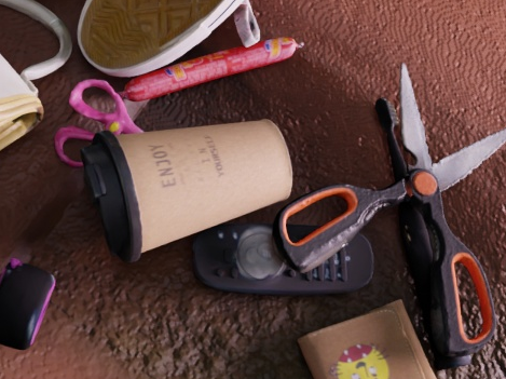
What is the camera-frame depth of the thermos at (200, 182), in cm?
69.3
